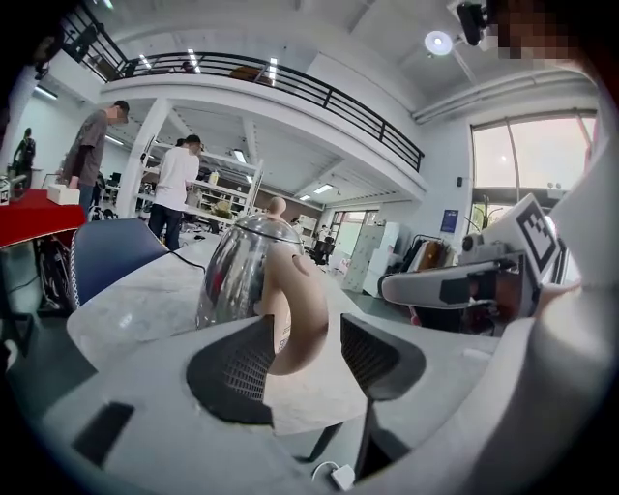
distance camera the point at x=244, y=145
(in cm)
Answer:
313 cm.
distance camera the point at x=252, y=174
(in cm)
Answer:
223 cm.
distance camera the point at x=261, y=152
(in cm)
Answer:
340 cm.
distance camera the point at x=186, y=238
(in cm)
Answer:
173 cm.
